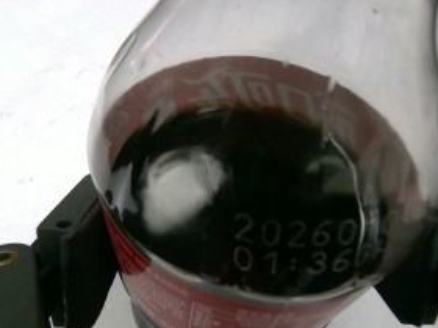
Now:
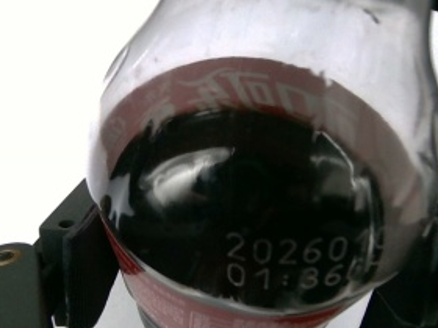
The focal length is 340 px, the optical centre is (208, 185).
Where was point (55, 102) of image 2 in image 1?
[82, 92]
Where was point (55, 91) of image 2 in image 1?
[82, 80]
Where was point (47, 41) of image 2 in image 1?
[71, 27]
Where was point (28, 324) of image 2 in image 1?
on the gripper
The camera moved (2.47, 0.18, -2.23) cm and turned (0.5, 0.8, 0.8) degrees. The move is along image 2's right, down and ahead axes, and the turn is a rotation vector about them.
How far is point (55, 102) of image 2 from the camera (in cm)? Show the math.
Match in image 1: (82, 92)
Lens distortion: small
Corrected for the turn = (82, 92) rotated by (-0.5, -0.8, -0.8) degrees = (76, 97)
Parallax in x = 76 - 55 = 21 px
Pixels from centre = 76 - 208 = -132 px
Depth = (focal length * move right - pixels from centre * move ahead) / parallax = (340 * 2.47 - (-132) * (-2.23)) / 21 = (839.8 - 294.36) / 21 = 545.44 / 21 = 26.0 cm
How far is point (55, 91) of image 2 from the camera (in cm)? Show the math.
Match in image 1: (82, 80)
Lens distortion: small
Corrected for the turn = (82, 80) rotated by (-0.5, -0.8, -0.8) degrees = (75, 84)
Parallax in x = 75 - 55 = 20 px
Pixels from centre = 75 - 208 = -133 px
Depth = (focal length * move right - pixels from centre * move ahead) / parallax = (340 * 2.47 - (-133) * (-2.23)) / 20 = (839.8 - 296.59) / 20 = 543.21 / 20 = 27.2 cm
